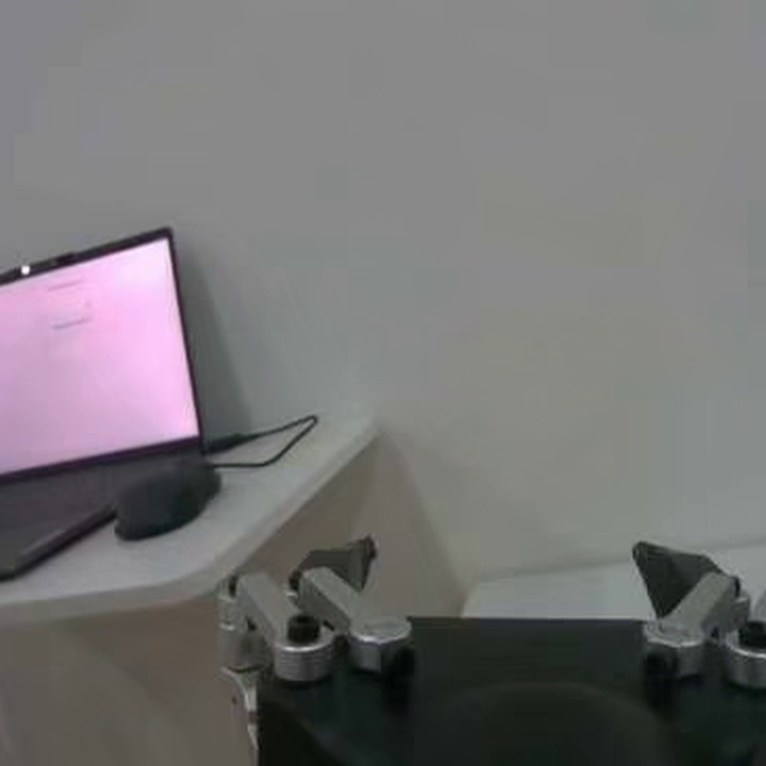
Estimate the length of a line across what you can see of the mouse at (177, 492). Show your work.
Physical size ≈ 8.8 cm
Endpoints: (116, 525), (218, 472)
Apparent size = √((218 − 116)² + (525 − 472)²) = 115 px
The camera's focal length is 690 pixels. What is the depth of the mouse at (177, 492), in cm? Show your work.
Distance = focal length × physical size / apparent size = 690 × 8.8 / 115 = 52.8 cm
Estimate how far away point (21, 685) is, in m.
0.928
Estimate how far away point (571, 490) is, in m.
0.722
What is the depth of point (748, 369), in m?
0.659
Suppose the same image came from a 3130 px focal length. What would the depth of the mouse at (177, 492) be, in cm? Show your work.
Distance = focal length × physical size / apparent size = 3130 × 8.8 / 115 = 239.5 cm
